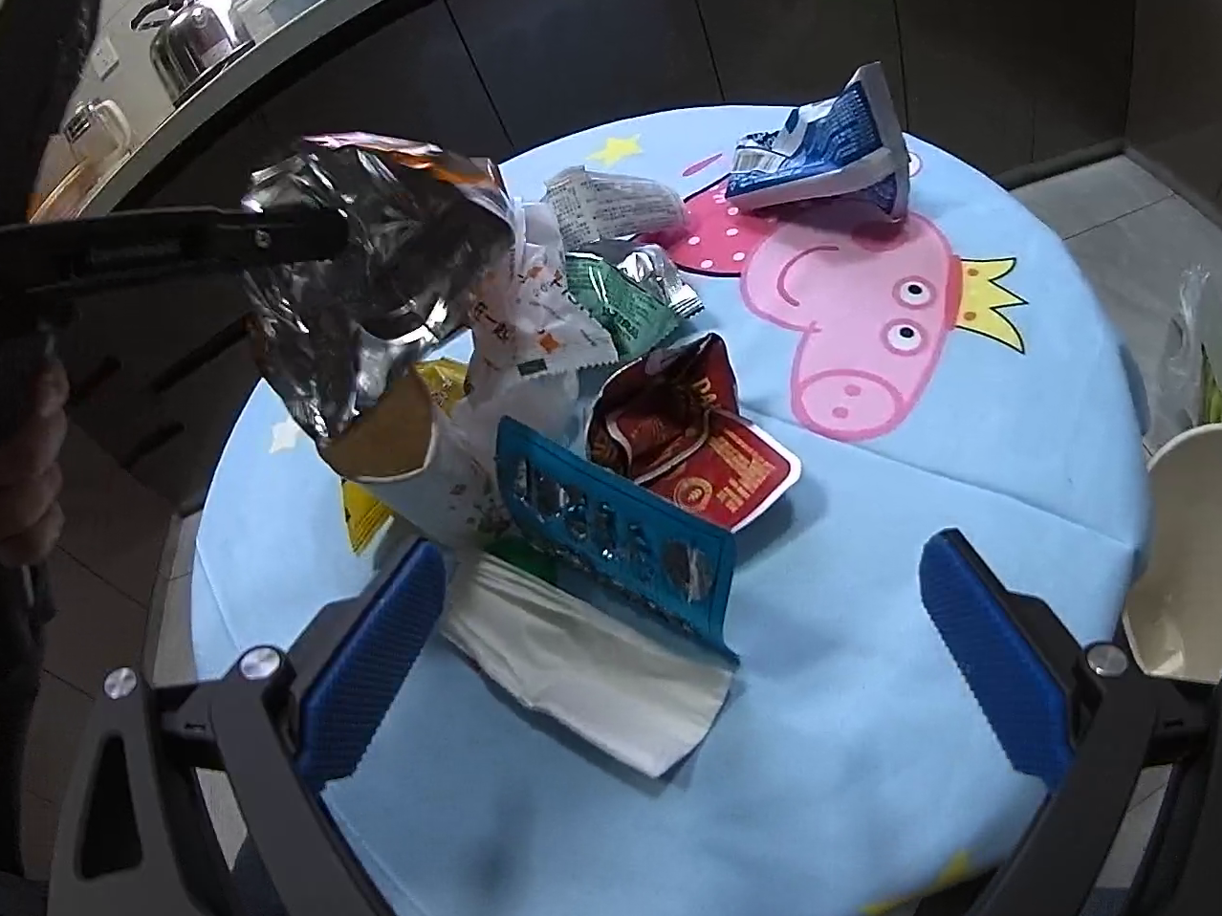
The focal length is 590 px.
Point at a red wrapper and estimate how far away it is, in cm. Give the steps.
Pixel: (694, 452)
Opposite edges: (634, 362), (736, 528)
Apparent size = sqrt((736 - 634)**2 + (528 - 362)**2) = 195 px
Physical size ~ 6.9 cm
Depth = focal length * physical size / apparent size = 590 * 6.9 / 195 = 20.9 cm
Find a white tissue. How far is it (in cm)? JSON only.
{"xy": [589, 663], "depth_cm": 17.8}
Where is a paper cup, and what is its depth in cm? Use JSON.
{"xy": [398, 438], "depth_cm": 16.5}
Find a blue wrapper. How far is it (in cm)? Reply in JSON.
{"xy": [618, 548], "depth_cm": 17.1}
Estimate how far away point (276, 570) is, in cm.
25.4
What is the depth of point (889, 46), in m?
0.865
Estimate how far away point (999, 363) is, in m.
0.223
